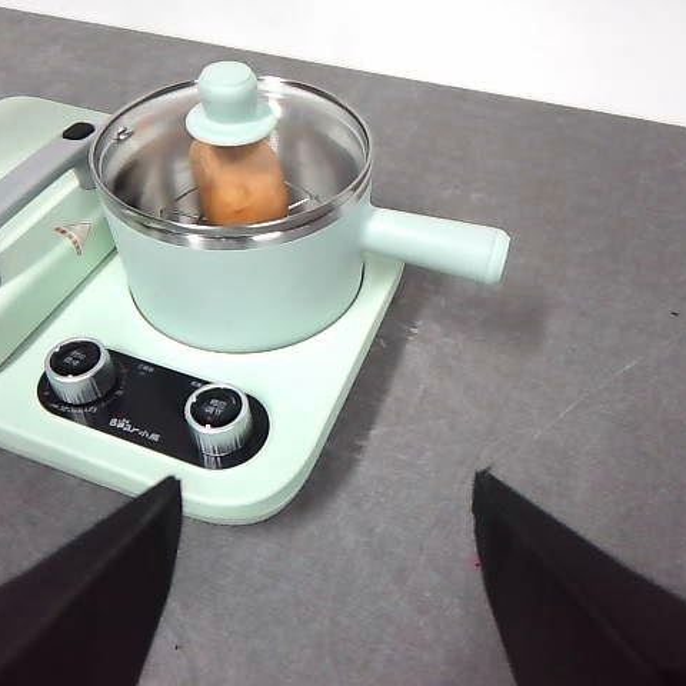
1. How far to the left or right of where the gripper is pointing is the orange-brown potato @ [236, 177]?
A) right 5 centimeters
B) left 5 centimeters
B) left 5 centimeters
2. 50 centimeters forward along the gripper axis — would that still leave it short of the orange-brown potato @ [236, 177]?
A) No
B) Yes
A) No
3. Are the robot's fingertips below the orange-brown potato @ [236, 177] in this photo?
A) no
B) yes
B) yes
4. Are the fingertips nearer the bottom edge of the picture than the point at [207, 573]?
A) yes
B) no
B) no
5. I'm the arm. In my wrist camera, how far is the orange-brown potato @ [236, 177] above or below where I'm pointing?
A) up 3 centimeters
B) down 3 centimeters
A) up 3 centimeters
